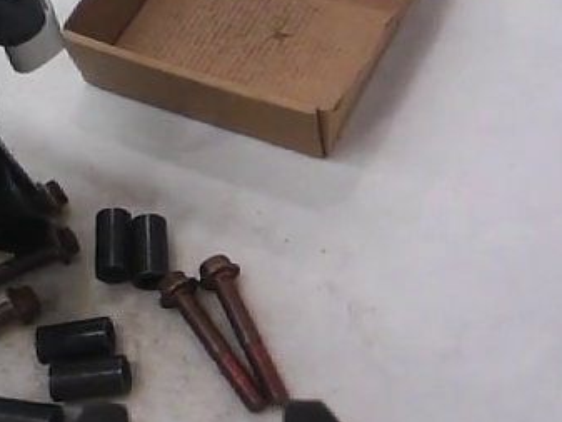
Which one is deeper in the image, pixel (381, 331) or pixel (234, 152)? pixel (234, 152)
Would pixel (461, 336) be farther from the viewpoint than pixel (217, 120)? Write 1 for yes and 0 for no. 0
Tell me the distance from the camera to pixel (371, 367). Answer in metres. 0.358
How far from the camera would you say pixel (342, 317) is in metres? 0.371
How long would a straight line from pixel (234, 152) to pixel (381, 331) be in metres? 0.123
